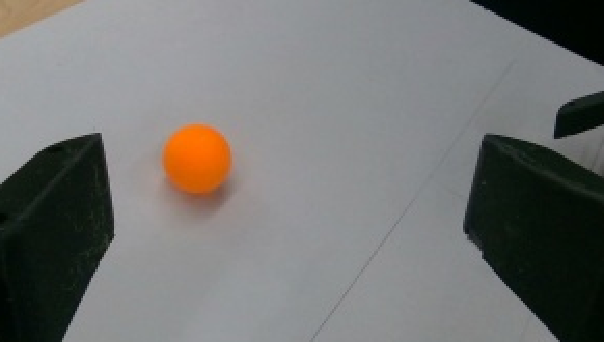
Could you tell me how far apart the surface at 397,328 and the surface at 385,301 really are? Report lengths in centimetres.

Best guess: 1.6 centimetres.

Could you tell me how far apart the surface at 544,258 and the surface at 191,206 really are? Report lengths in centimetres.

Best guess: 21.0 centimetres.

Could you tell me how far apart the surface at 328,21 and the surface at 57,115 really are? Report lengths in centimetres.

Best guess: 24.4 centimetres.

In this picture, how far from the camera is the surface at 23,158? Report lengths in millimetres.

Around 258 millimetres.

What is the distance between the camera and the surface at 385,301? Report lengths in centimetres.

Somewhere near 25.4 centimetres.

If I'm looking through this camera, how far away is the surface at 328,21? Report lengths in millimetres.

The surface at 328,21 sits about 414 millimetres away.

